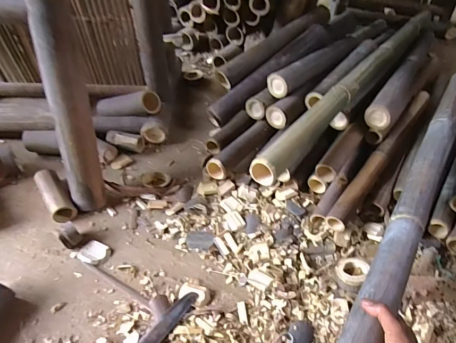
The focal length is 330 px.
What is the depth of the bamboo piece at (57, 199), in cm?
83.8
